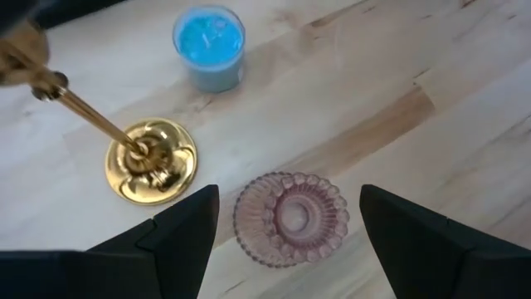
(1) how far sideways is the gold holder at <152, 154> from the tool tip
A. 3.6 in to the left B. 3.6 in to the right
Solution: A.
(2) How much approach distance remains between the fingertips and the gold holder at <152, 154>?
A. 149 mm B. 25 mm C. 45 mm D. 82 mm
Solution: D.
